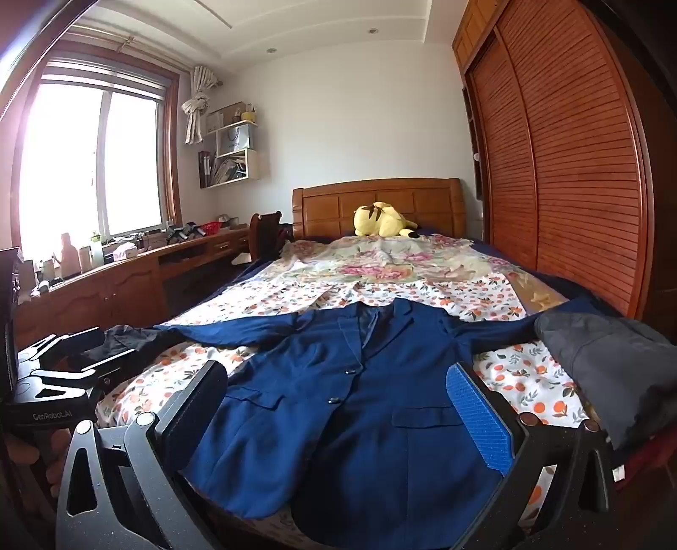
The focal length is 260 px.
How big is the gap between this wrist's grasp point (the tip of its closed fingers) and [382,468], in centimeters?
23.1

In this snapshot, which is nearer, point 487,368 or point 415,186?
point 487,368

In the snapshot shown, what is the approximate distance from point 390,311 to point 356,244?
1.105m

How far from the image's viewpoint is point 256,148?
207.5 centimetres

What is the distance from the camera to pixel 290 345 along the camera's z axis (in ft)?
2.014

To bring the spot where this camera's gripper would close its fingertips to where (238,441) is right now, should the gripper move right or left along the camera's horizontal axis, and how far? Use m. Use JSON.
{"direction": "left", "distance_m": 0.146}

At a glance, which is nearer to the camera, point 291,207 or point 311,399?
point 311,399

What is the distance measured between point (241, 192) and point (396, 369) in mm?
2327

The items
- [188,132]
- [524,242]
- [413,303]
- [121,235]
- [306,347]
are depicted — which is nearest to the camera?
[306,347]

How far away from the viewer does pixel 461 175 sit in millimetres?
1885

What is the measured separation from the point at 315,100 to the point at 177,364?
2.294 m

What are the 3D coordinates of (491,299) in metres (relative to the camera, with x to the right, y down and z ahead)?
(0.479, 0.028, 0.730)

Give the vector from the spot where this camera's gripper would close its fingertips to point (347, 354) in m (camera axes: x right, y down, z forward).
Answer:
(0.013, 0.102, 0.425)

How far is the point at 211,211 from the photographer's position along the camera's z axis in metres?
2.224

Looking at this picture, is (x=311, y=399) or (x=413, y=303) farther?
(x=413, y=303)

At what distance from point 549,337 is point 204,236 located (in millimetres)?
2053

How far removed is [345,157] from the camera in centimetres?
200.9

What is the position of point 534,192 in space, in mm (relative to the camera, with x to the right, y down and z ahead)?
(916, -463, 918)

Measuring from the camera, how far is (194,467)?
0.257 m

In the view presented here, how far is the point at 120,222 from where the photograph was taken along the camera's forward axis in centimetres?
131.0

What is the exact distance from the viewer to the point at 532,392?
1.086 ft

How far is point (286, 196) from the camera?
2.200 metres

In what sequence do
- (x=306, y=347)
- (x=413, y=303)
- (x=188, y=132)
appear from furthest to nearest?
1. (x=188, y=132)
2. (x=413, y=303)
3. (x=306, y=347)

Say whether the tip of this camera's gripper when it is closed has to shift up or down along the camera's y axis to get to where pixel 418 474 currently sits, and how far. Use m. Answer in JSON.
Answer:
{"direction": "down", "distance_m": 0.183}

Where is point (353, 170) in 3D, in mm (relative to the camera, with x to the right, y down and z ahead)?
(110, -1011, 2039)

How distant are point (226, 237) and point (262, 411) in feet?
5.970

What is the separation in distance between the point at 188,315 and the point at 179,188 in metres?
1.546
